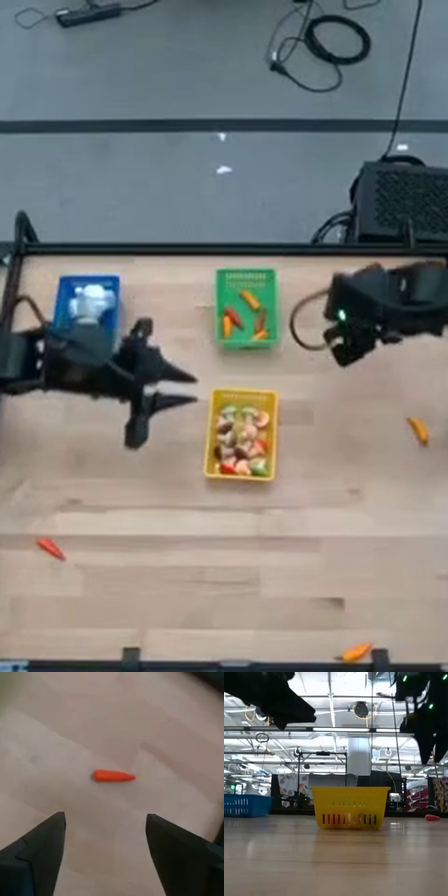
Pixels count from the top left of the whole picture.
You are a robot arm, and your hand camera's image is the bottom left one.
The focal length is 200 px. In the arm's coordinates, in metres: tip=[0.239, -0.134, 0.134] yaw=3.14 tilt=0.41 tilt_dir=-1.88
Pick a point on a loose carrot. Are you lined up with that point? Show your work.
Loose carrot: pixel (114, 776)
Going straight down, the gripper lands at: (81, 804)
Error right in the image: about 0.041 m
Error up in the image: about 0.034 m
Image right, in the arm's axes = (cos(yaw), sin(yaw)) = (cos(3.14), sin(3.14)) = (-1.000, 0.002)
Image up, in the arm's axes = (-sin(yaw), cos(yaw)) = (-0.002, -1.000)
Move = error right * image right + error up * image up = 0.041 * (-1.000, 0.002) + 0.034 * (-0.002, -1.000) = (-0.041, -0.034) m
Goal = tip + move = (0.239, -0.134) + (-0.041, -0.034) = (0.198, -0.168) m
Length of the move = sqrt((-0.041)^2 + (-0.034)^2) = 0.053 m
Lined up (within 0.02 m)? 0.053 >= 0.02, so no
